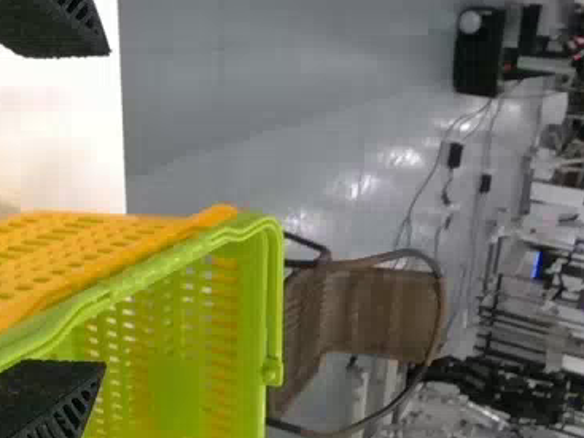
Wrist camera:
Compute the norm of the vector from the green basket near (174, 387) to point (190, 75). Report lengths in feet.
4.6

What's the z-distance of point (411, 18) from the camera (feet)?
10.8

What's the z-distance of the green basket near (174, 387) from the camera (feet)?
1.7

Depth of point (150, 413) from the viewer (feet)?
1.8

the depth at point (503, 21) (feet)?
13.1

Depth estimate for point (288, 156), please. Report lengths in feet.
7.9

